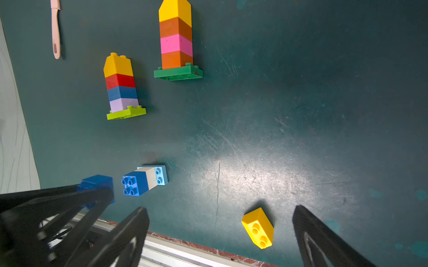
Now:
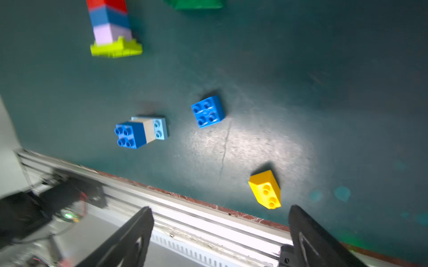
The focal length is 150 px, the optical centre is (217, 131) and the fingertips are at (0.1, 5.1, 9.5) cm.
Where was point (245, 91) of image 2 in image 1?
[227, 137]
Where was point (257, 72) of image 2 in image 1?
[234, 121]
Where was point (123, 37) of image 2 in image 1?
[131, 106]
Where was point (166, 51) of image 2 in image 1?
[164, 111]
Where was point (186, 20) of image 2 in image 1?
[178, 87]
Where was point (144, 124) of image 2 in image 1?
[146, 172]
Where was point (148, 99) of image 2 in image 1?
[151, 150]
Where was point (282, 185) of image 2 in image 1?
[274, 222]
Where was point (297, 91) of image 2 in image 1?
[268, 134]
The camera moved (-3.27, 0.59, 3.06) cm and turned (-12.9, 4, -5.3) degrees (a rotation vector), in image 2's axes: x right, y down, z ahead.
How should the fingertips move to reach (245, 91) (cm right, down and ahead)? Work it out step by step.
In image 1: (227, 137)
Lens distortion: small
With the camera's turn undone = (227, 137) rotated by (12.9, -4, 5.3) degrees = (218, 103)
Parallax in x = 218 - 245 = -27 px
Pixels from centre = 218 - 217 = 1 px
Depth = (focal length * move right - pixels from centre * move ahead) / parallax = (150 * (-3.27) - 1 * 3.06) / (-27) = (-490.5 - 3.06) / (-27) = -493.56 / (-27) = 18.3 cm
Right of the camera: about 3.4 cm
Down from the camera: about -4.5 cm
From the fingertips = (right, down, depth) - fingertips = (3.4, -4.5, 18.3) - (0.1, 5.1, 9.5) = (3.3, -9.6, 8.8) cm
Between the fingers? no
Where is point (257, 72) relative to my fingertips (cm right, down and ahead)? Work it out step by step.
In image 1: (234, 121)
Lens distortion: small
With the camera's turn undone = (234, 121) rotated by (12.9, -4, 5.3) degrees = (226, 87)
Parallax in x = 226 - 257 = -31 px
Pixels from centre = 226 - 217 = 9 px
Depth = (focal length * move right - pixels from centre * move ahead) / parallax = (150 * (-3.27) - 9 * 3.06) / (-31) = (-490.5 - 27.54) / (-31) = -518.04 / (-31) = 16.7 cm
Right of the camera: about 4.5 cm
Down from the camera: about -6.1 cm
From the fingertips = (right, down, depth) - fingertips = (4.5, -6.1, 16.7) - (0.1, 5.1, 9.5) = (4.4, -11.2, 7.2) cm
Between the fingers? no
